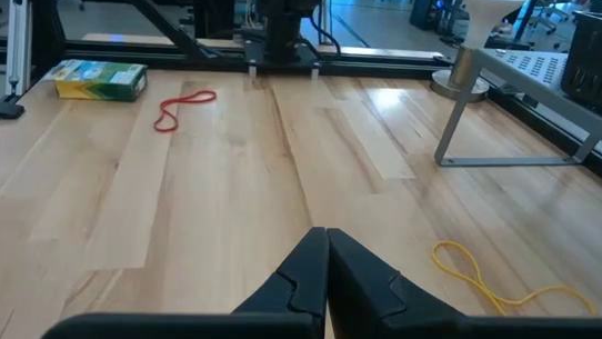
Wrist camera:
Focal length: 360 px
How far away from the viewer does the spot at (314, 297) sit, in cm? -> 6.4 cm
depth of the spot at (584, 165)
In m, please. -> 0.475 m
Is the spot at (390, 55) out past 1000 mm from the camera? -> no
